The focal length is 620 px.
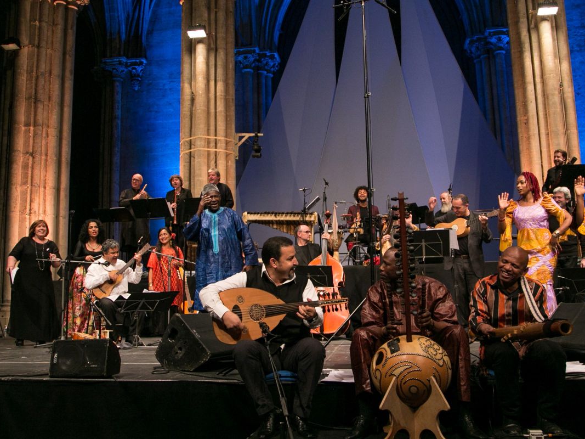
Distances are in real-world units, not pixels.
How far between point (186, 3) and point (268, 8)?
8.98 meters

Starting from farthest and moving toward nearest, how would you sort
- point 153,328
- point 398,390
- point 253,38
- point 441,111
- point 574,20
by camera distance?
point 253,38 > point 574,20 > point 441,111 > point 153,328 > point 398,390

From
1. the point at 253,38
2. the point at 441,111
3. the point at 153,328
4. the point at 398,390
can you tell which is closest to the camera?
the point at 398,390

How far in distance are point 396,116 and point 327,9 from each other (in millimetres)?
2723

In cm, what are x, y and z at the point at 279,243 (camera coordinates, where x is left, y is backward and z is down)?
(9, -467, 18)

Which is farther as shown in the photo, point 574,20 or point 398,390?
point 574,20

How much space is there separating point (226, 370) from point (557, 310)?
2.99m

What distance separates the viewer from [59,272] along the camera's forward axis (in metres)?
10.0

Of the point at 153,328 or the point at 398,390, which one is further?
the point at 153,328

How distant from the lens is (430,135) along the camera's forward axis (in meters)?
11.9

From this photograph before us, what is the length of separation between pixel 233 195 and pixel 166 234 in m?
2.27

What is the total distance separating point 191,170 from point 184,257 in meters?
2.34

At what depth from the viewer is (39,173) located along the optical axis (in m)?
12.4

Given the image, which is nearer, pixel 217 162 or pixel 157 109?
pixel 217 162

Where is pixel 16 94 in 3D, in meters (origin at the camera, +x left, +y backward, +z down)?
(5.61, -12.61, -2.54)

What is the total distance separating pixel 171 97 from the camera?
61.9ft

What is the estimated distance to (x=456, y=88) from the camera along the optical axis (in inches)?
476

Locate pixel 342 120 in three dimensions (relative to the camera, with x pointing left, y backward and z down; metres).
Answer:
(-0.98, -12.17, -1.93)

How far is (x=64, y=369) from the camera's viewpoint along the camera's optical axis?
4.97 meters

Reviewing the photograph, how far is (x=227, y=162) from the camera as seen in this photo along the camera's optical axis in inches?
466

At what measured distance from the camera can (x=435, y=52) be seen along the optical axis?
39.8 feet

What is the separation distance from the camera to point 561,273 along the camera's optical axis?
8322 millimetres

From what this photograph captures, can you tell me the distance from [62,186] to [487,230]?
861 centimetres
